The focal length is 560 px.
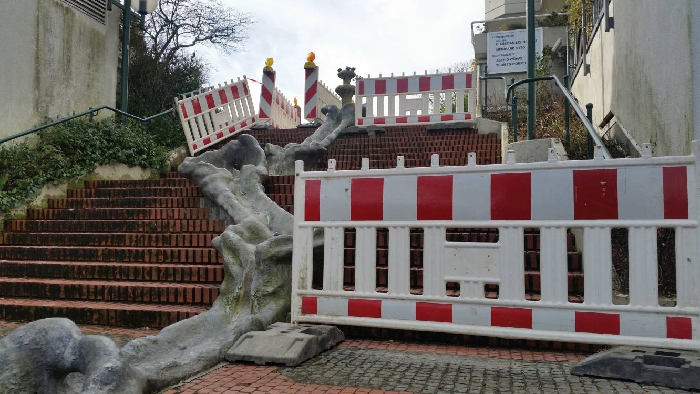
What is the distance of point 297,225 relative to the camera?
13.1 ft

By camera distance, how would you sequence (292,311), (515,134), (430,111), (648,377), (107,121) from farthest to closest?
1. (430,111)
2. (107,121)
3. (515,134)
4. (292,311)
5. (648,377)

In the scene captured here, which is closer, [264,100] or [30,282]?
[30,282]

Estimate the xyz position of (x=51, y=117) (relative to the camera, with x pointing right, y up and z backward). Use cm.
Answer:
(-531, 142, -991)

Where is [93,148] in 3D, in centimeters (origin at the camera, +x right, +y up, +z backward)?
(-428, 82, -931)

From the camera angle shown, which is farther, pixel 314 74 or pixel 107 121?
pixel 314 74

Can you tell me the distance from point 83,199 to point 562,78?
17532 millimetres

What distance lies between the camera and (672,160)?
3174mm

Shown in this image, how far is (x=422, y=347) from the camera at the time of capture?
12.5 ft

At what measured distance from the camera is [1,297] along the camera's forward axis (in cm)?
545

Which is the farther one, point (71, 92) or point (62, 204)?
point (71, 92)

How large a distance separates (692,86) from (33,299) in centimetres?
630

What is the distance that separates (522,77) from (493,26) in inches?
277

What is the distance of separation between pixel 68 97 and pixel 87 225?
4667 millimetres

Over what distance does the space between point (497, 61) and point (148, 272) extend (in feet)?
60.4

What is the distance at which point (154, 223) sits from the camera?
6.52 m

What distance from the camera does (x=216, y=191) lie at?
21.9 ft

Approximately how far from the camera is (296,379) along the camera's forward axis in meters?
3.05

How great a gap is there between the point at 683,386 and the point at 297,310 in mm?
2340

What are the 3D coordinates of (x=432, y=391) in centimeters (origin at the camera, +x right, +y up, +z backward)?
(41, -97, -278)

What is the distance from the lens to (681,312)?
3064 millimetres

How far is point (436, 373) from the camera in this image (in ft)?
10.2

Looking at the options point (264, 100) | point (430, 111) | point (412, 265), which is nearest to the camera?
point (412, 265)
